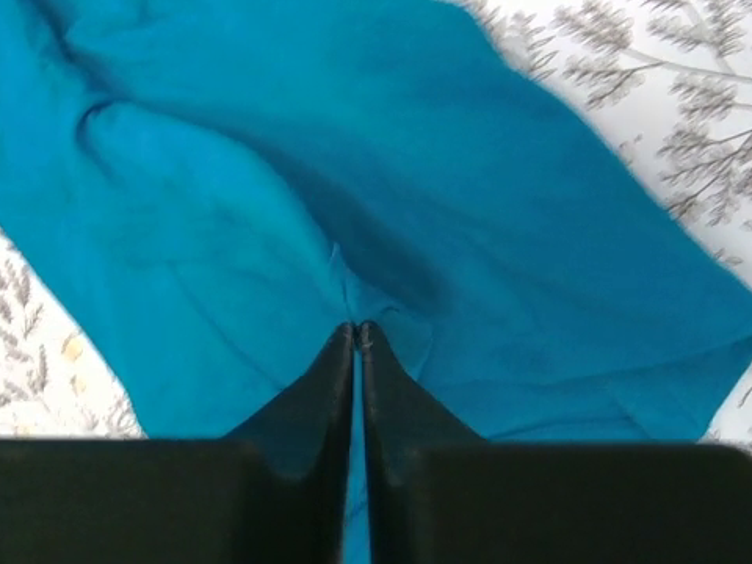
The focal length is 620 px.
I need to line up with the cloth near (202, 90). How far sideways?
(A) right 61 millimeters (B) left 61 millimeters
(B) left 61 millimeters
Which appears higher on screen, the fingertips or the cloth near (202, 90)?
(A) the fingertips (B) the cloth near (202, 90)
(B) the cloth near (202, 90)
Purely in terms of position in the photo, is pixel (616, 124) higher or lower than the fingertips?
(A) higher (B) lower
(A) higher
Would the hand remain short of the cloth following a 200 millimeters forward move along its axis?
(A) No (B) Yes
(A) No
